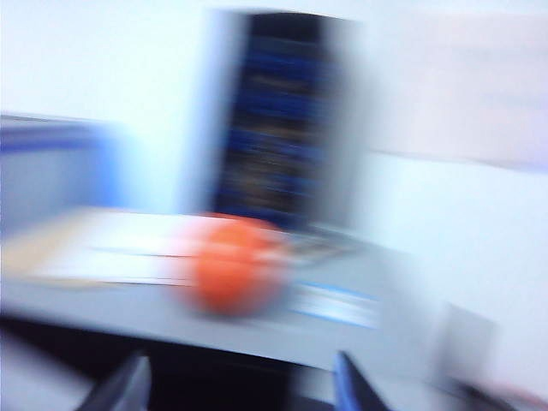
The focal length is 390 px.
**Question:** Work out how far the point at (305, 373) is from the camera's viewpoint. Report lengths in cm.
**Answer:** 25.4 cm

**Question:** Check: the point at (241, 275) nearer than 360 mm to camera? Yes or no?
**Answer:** yes

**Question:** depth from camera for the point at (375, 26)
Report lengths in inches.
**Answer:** 28.7 in

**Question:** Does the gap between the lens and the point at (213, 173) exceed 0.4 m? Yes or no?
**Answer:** yes

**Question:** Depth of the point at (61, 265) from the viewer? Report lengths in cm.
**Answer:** 35.6 cm

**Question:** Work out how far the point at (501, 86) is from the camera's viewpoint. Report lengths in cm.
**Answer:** 55.8 cm

